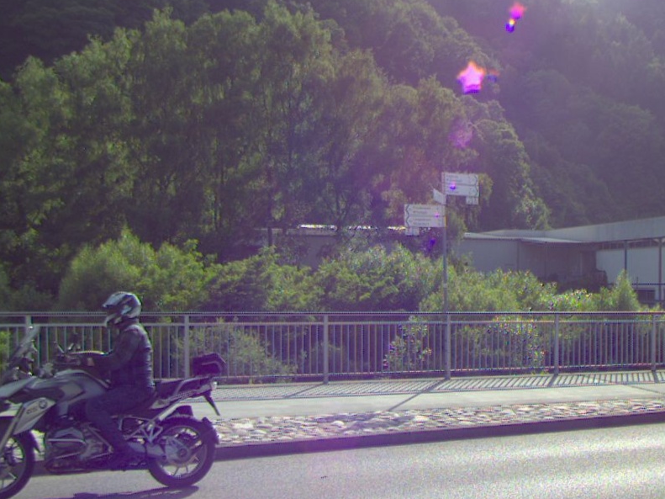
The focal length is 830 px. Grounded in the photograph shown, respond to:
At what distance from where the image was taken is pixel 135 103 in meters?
73.0

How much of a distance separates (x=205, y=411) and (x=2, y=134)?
2579 inches

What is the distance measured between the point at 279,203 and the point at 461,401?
200 feet

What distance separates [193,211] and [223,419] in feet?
208

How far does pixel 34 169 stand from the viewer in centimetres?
6978

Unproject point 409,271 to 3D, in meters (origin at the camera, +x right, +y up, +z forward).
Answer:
(4.41, -1.18, 46.50)

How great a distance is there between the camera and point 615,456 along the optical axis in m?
8.52

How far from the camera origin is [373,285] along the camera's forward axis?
4304 cm

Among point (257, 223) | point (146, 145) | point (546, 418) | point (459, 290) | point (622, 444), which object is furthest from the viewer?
point (257, 223)

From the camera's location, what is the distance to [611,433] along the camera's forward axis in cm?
995

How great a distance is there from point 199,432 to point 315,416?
3.25 m

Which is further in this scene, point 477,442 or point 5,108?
point 5,108

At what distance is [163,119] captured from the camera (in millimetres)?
69925

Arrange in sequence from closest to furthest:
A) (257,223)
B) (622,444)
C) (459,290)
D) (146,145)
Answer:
(622,444) → (459,290) → (146,145) → (257,223)

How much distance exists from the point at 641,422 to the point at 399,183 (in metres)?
67.1

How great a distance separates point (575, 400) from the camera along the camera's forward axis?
12252 mm

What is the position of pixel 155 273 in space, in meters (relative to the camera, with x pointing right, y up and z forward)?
(-8.58, -1.19, 41.65)

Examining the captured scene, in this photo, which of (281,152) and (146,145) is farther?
(281,152)

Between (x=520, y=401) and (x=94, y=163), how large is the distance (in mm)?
64024

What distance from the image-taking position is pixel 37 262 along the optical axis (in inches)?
2771

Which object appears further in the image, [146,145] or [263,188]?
[263,188]

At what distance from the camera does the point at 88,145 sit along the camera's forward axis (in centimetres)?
7374

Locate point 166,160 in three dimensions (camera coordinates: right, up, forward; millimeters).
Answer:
(-12938, 6714, 67635)
